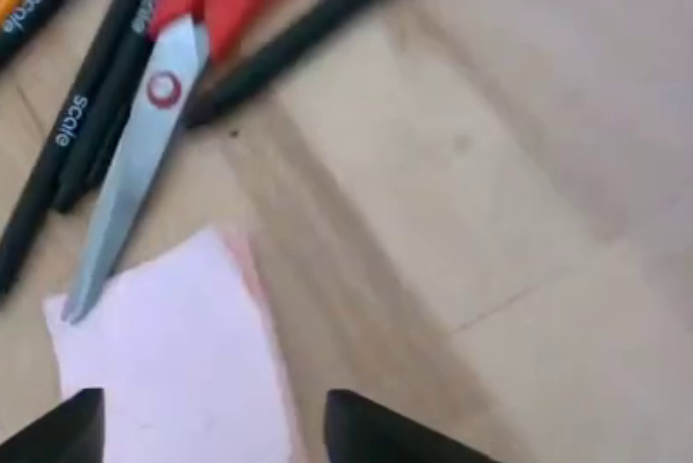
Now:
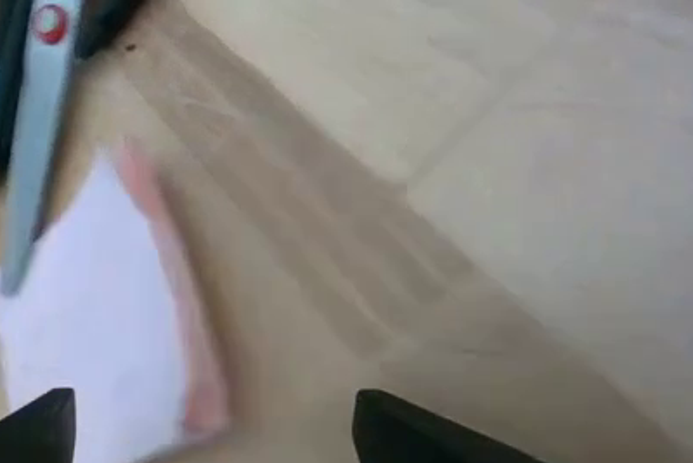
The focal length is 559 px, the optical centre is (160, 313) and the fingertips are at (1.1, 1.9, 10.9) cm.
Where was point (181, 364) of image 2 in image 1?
[281, 425]
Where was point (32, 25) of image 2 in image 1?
[146, 86]
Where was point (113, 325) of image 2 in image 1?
[196, 379]
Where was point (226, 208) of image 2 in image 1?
[305, 301]
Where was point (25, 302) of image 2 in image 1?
[91, 333]
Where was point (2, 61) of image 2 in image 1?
[97, 98]
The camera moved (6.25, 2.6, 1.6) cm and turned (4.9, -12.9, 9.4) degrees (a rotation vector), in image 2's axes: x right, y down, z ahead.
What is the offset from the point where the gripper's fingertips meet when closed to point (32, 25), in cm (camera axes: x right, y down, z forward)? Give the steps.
Match in image 1: (146, 86)
Lens distortion: small
With the camera's turn undone = (146, 86) rotated by (-4.9, 12.9, -9.4) degrees = (239, 132)
Shift in x = 239 − 32 = 207 px
Pixels from centre = 239 − 160 = 79 px
Depth = (focal length × move right − pixels from centre × move ahead) ÷ shift = (559 × 6.25 − 79 × 1.6) ÷ 207 = (3493.75 − 126.4) ÷ 207 = 3367.35 ÷ 207 = 16.3 cm
Right of the camera = (x − centre x) × depth ÷ focal length = (32 − 160) × 16.3 ÷ 559 = -3.7 cm
Down from the camera = (y − centre y) × depth ÷ focal length = (25 − 313) × 16.3 ÷ 559 = -8.4 cm
Offset = (right, down, depth) − fingertips = (-3.7, -8.4, 16.3) − (1.1, 1.9, 10.9) = (-4.8, -10.3, 5.4) cm
Would the fingertips close on that exact spot? no
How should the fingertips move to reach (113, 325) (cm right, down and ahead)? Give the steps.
Match in image 1: (196, 379)
Lens distortion: small
With the camera's turn undone = (196, 379) rotated by (-4.9, 12.9, -9.4) degrees = (343, 414)
Shift in x = 343 − 113 = 230 px
Pixels from centre = 343 − 160 = 183 px
Depth = (focal length × move right − pixels from centre × move ahead) ÷ shift = (559 × 6.25 − 183 × 1.6) ÷ 230 = (3493.75 − 292.8) ÷ 230 = 3200.95 ÷ 230 = 13.9 cm
Right of the camera = (x − centre x) × depth ÷ focal length = (113 − 160) × 13.9 ÷ 559 = -1.2 cm
Down from the camera = (y − centre y) × depth ÷ focal length = (325 − 313) × 13.9 ÷ 559 = 0.3 cm
Offset = (right, down, depth) − fingertips = (-1.2, 0.3, 13.9) − (1.1, 1.9, 10.9) = (-2.3, -1.6, 3.0) cm
Would the fingertips close on that exact spot? no
